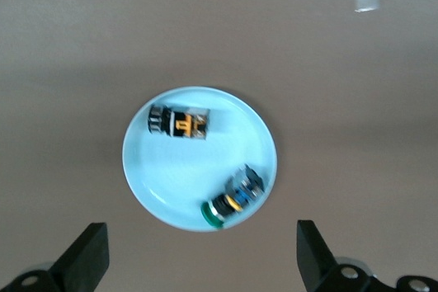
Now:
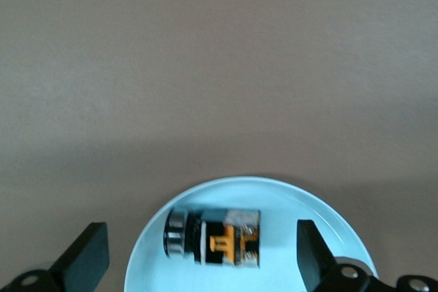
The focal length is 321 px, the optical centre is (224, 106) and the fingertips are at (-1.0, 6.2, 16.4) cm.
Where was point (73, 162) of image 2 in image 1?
[86, 72]
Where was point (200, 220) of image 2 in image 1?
[171, 111]
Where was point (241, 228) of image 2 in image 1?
[195, 117]
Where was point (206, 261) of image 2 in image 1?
[173, 134]
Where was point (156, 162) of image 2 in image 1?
[143, 75]
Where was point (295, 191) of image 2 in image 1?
[233, 99]
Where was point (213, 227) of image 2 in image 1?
[178, 115]
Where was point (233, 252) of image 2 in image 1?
[190, 130]
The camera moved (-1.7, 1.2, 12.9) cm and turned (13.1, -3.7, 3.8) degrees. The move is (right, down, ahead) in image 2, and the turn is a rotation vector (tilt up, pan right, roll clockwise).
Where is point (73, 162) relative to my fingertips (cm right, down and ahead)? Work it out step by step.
Same point in image 1: (86, 72)
Lens distortion: small
With the camera's turn undone = (86, 72) rotated by (-13.1, 3.7, -3.8) degrees = (110, 154)
Shift in x = 110 - 73 = 37 px
Pixels from centre = 110 - 224 = -114 px
Depth = (focal length · move right - pixels from centre · move ahead) / shift = (321 · (-1.7) - (-114) · 12.9) / 37 = (-545.7 - (-1470.6)) / 37 = 924.9 / 37 = 25.0 cm
Right of the camera = (x - centre x) · depth / focal length = (73 - 224) · 25.0 / 321 = -11.8 cm
Down from the camera = (y - centre y) · depth / focal length = (162 - 106) · 25.0 / 321 = 4.4 cm
Offset = (right, down, depth) - fingertips = (-11.8, 4.4, 25.0) - (-1.0, 6.2, 16.4) = (-10.8, -1.8, 8.6) cm
If I closed now, would that point be between the fingertips? no
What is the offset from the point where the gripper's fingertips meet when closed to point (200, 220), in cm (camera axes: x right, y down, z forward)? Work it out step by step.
Same point in image 1: (171, 111)
Lens distortion: small
With the camera's turn undone = (171, 111) rotated by (-13.1, 3.7, -3.8) degrees = (194, 189)
Shift in y = 189 - 220 = -31 px
Pixels from centre = 189 - 106 = 83 px
Depth = (focal length · move down - pixels from centre · move ahead) / shift = (321 · 1.2 - 83 · 12.9) / (-31) = (385.2 - 1070.7) / (-31) = -685.5 / (-31) = 22.1 cm
Right of the camera = (x - centre x) · depth / focal length = (200 - 224) · 22.1 / 321 = -1.7 cm
Down from the camera = (y - centre y) · depth / focal length = (220 - 106) · 22.1 / 321 = 7.8 cm
Offset = (right, down, depth) - fingertips = (-1.7, 7.8, 22.1) - (-1.0, 6.2, 16.4) = (-0.7, 1.6, 5.7) cm
If I closed now, would that point be between the fingertips? no
